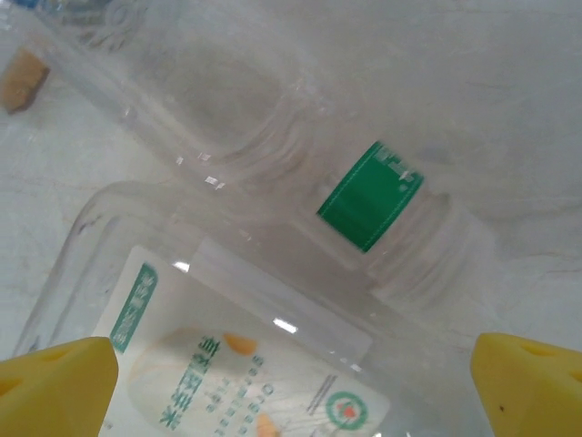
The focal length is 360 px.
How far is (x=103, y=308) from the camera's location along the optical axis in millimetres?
113

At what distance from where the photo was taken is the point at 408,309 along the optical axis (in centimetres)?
14.4

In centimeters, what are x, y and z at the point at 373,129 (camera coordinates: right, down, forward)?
(3.5, -3.7, 14.6)

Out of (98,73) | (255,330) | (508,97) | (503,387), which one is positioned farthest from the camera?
(98,73)

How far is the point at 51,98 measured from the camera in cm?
17.4

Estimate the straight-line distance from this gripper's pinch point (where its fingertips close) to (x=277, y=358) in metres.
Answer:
0.010

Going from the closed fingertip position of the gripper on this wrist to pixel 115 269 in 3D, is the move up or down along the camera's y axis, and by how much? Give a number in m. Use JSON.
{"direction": "up", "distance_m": 0.019}

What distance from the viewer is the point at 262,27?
155 millimetres

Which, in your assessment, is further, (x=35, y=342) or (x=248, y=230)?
(x=35, y=342)

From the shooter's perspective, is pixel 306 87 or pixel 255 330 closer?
pixel 255 330

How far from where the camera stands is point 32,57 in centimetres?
17.6

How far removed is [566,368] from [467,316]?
7.3 centimetres

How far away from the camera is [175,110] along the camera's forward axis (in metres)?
0.162

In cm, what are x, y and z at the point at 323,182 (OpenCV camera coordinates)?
(1.5, -1.6, 15.0)

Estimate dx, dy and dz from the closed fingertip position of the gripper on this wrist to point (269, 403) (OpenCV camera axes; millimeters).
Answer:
(-6, 18, 10)

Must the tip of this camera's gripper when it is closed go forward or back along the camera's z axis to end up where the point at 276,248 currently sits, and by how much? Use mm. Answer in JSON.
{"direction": "forward", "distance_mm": 61}

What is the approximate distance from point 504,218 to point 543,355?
74 millimetres

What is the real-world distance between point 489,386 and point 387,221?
4.7cm

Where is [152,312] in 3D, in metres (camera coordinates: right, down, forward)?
(-0.041, 0.028, 0.108)

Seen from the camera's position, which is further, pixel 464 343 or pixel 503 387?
pixel 464 343

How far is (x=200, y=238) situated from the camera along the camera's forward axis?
10.8cm

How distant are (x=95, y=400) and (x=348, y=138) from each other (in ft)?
0.402

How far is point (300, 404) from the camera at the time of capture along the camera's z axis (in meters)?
0.101

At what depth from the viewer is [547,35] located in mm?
134

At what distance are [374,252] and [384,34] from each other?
89 mm

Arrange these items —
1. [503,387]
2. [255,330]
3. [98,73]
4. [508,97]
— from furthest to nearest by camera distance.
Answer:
[98,73] > [508,97] > [255,330] > [503,387]

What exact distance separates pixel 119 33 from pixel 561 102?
0.191 meters
